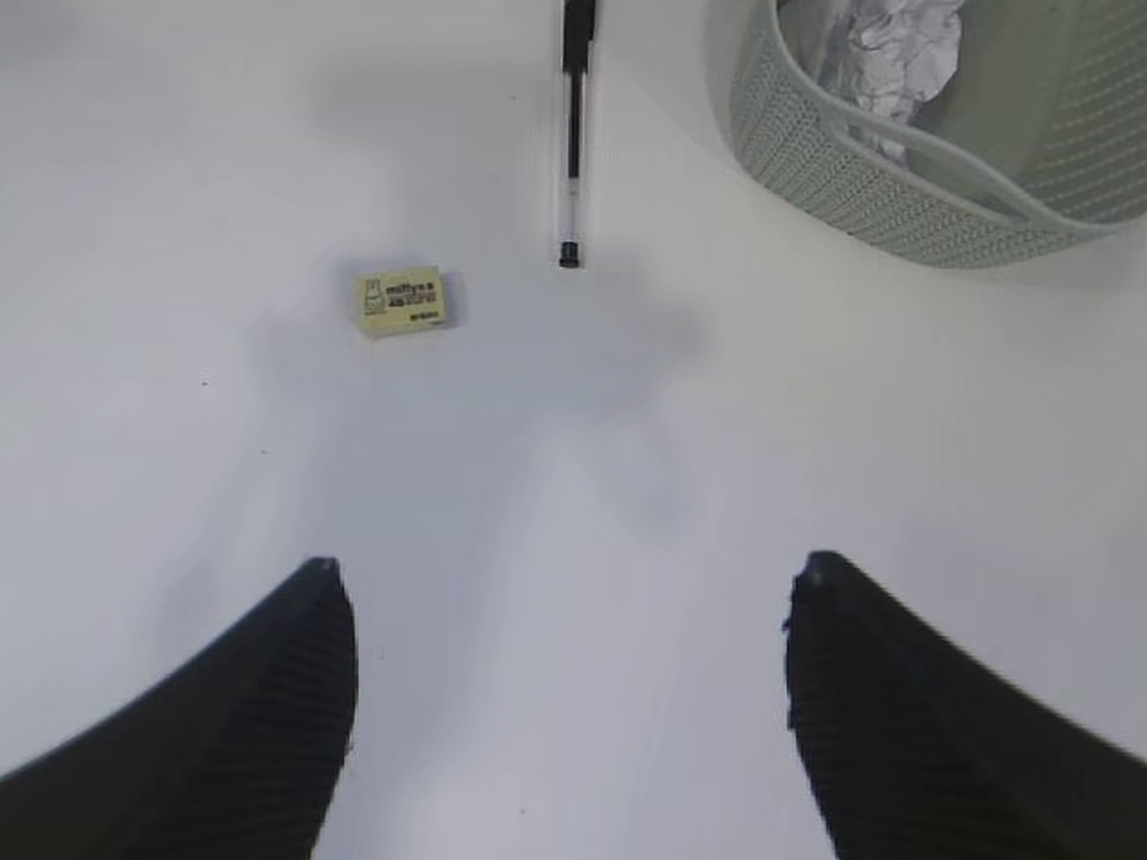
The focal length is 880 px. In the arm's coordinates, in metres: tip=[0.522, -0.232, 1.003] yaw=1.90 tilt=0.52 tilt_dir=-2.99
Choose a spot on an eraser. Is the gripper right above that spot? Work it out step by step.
Eraser: pixel (400, 303)
Going straight down, the gripper lands at: (502, 514)
Error right in the image ≈ -0.038 m
Error up in the image ≈ 0.078 m
Image right, in the arm's axes = (cos(yaw), sin(yaw)) = (cos(1.90), sin(1.90)) = (-0.323, 0.946)
Image up, in the arm's axes = (-sin(yaw), cos(yaw)) = (-0.946, -0.323)
Move = error right · image right + error up · image up = -0.038 · (-0.323, 0.946) + 0.078 · (-0.946, -0.323) = (-0.062, -0.061) m
New position = tip + move = (0.522, -0.232) + (-0.062, -0.061) = (0.460, -0.293) m
Distance to move = √((-0.062)² + (-0.061)²) = 0.087 m
Lined up (within 0.02 m)? 0.087 ≥ 0.02, so no
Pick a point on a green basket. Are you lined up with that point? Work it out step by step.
Green basket: pixel (950, 214)
Going straight down, the gripper lands at: (502, 514)
Error right in the image ≈ 0.148 m
Error up in the image ≈ 0.100 m
Image right, in the arm's axes = (cos(yaw), sin(yaw)) = (cos(1.90), sin(1.90)) = (-0.323, 0.946)
Image up, in the arm's axes = (-sin(yaw), cos(yaw)) = (-0.946, -0.323)
Move = error right · image right + error up · image up = 0.148 · (-0.323, 0.946) + 0.100 · (-0.946, -0.323) = (-0.142, 0.108) m
New position = tip + move = (0.522, -0.232) + (-0.142, 0.108) = (0.380, -0.124) m
Distance to move = √((-0.142)² + 0.108²) = 0.178 m
Lined up (within 0.02 m)? 0.178 ≥ 0.02, so no
